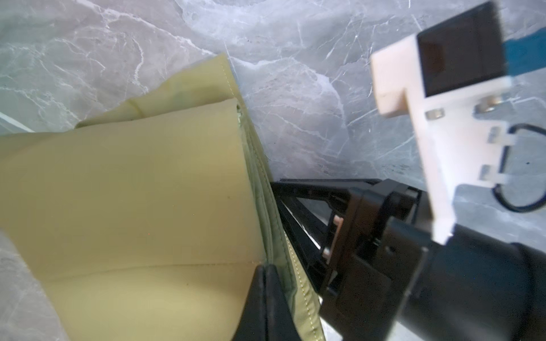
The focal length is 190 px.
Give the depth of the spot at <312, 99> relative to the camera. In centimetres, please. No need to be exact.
18 centimetres

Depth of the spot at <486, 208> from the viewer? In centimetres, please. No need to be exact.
17 centimetres

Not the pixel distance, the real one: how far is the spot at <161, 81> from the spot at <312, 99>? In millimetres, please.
144 millimetres

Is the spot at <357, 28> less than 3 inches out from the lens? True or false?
False

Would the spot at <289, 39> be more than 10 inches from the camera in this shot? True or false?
False

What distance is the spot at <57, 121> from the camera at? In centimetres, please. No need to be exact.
18 centimetres

